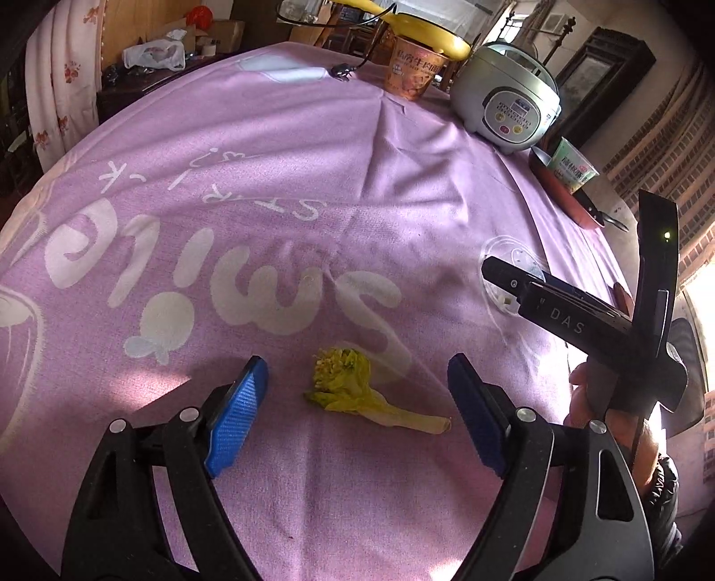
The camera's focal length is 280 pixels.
camera depth of the loose vegetable scrap at (358, 393): 12.0 cm
pixel (346, 71) minus pixel (129, 367) depth: 28.1 cm
camera range to pixel (351, 389): 11.9 cm
range to pixel (364, 517): 9.3 cm
Euclidean distance the loose vegetable scrap at (358, 393) to pixel (408, 452): 4.2 cm
distance from camera to pixel (487, 440): 6.9 cm
pixel (487, 440) distance from pixel (351, 389): 6.6 cm
